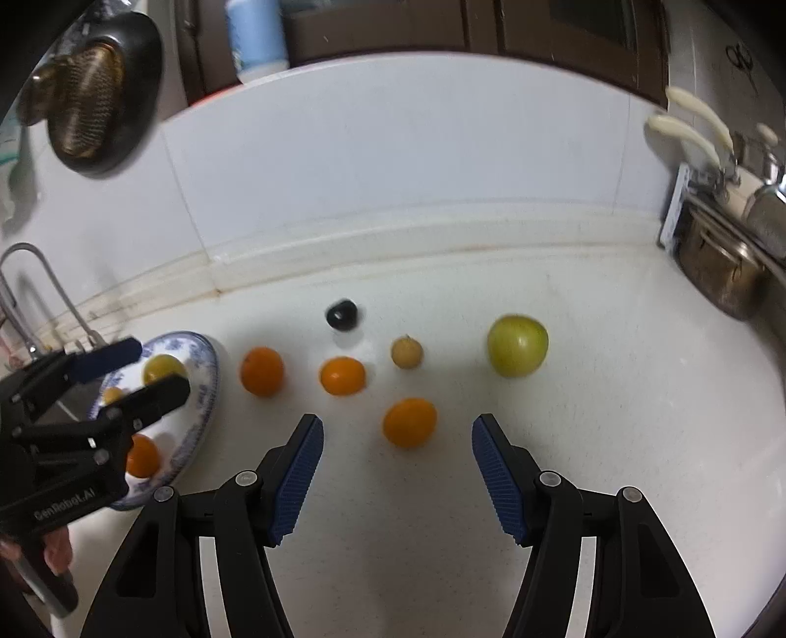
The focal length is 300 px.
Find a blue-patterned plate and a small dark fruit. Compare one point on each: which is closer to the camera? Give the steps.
Blue-patterned plate: pixel (178, 433), depth ≈ 20.7 cm
Small dark fruit: pixel (342, 315), depth ≈ 27.0 cm
Depths: 20.7 < 27.0
Closer: blue-patterned plate
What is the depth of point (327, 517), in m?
0.168
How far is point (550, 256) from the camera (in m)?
0.349
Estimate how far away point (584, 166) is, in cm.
29.6
